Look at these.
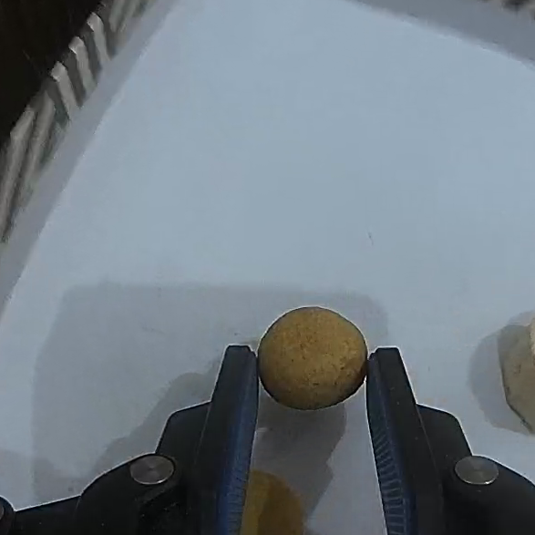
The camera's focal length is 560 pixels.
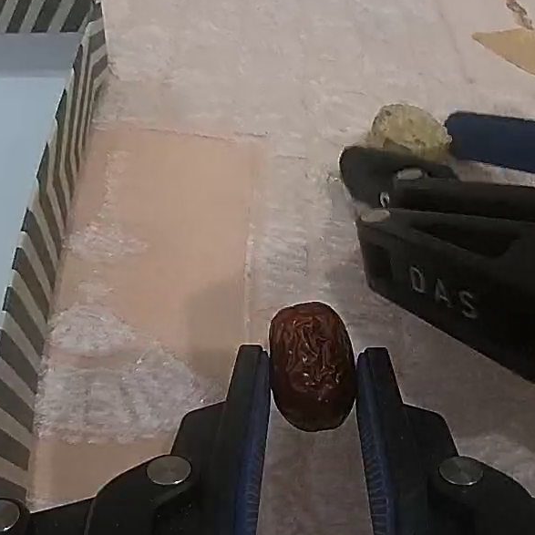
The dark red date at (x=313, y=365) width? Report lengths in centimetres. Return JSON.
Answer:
{"estimate_cm": 1.7}
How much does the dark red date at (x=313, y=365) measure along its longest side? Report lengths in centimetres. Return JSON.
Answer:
{"estimate_cm": 2.8}
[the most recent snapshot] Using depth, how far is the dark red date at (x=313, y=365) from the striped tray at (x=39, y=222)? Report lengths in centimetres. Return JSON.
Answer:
{"estimate_cm": 8.4}
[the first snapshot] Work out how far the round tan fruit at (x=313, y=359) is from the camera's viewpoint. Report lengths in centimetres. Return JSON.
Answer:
{"estimate_cm": 11.2}
